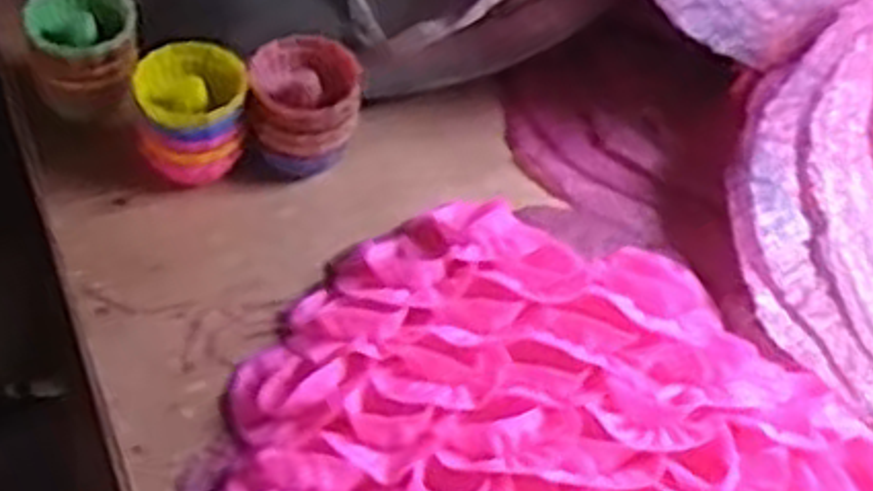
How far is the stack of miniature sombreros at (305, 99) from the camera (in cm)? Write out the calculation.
Edge pixels: (304, 34), (304, 180)
Real size ≈ 8.5 cm
Size in the image = 180 − 34 = 146 px
Focal length ≈ 1300 px
Distance = focal length × real size / size in the image = 1300 × 8.5 / 146 = 75.7 cm
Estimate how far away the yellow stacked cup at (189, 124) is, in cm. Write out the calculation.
Edge pixels: (189, 41), (189, 189)
Real size ≈ 8.5 cm
Size in the image = 189 − 41 = 148 px
Distance = focal length × real size / size in the image = 1300 × 8.5 / 148 = 74.7 cm
